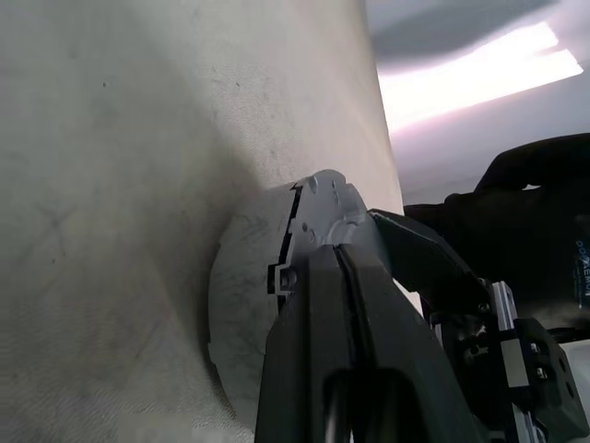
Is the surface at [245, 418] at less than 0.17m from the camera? Yes
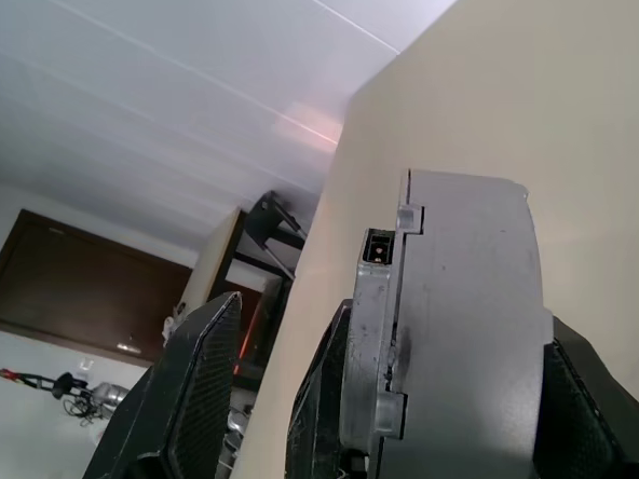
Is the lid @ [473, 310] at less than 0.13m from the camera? Yes
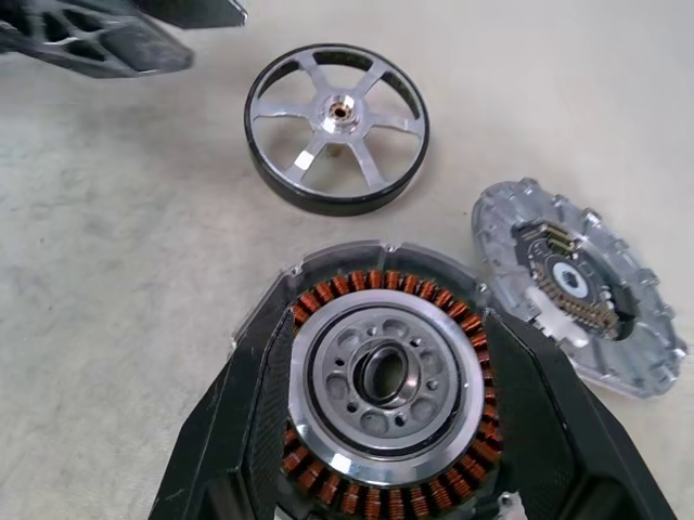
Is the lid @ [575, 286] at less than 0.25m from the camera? Yes
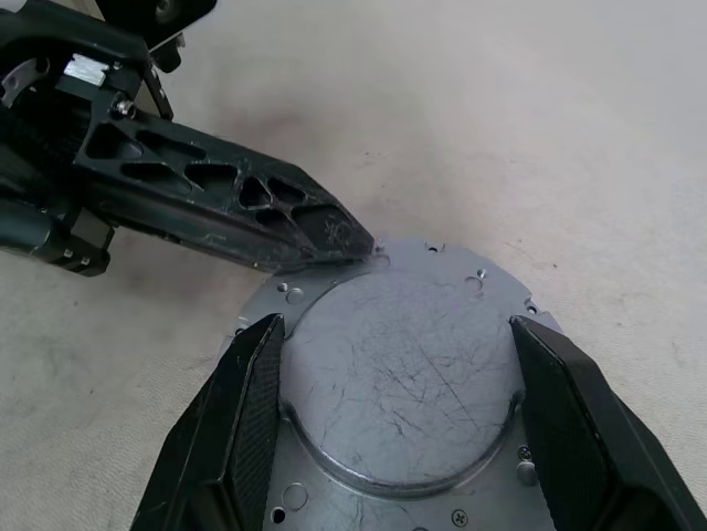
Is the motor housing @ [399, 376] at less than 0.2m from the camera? Yes
